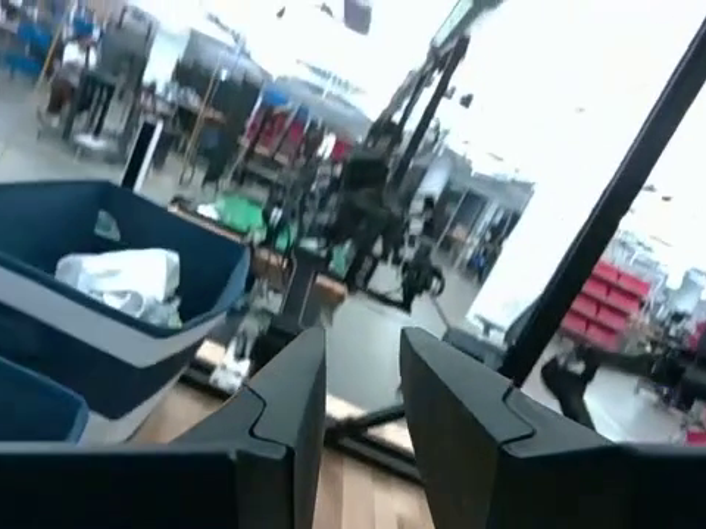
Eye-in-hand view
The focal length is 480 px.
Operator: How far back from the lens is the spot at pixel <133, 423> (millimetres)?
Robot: 467 millimetres.
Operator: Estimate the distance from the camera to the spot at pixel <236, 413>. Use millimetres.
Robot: 66 millimetres.
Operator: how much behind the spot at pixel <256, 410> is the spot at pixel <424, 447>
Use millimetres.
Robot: 22 millimetres.
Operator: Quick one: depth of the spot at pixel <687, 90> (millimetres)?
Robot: 677 millimetres.
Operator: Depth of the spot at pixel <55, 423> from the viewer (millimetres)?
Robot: 254 millimetres.
